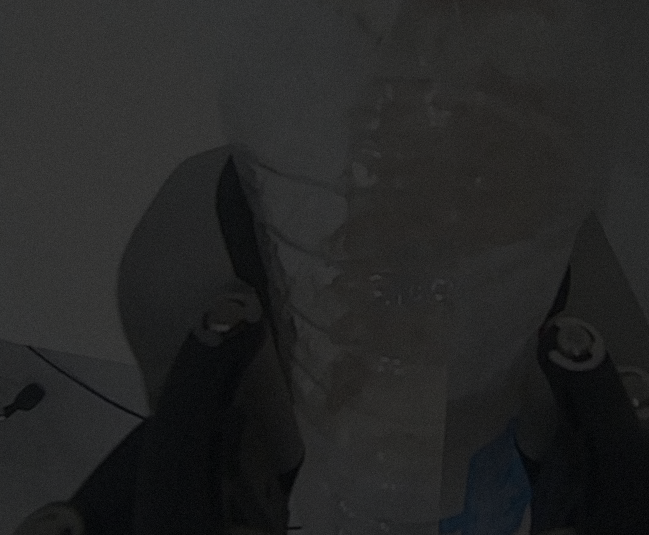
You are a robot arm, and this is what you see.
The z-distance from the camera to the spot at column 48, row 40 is 212 mm.
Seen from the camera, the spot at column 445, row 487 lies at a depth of 118 mm.
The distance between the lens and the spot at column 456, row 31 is 74 mm.
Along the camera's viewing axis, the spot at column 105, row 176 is 235 mm out.
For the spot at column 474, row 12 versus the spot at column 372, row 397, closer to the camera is the spot at column 474, row 12.
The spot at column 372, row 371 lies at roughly 102 mm from the camera.
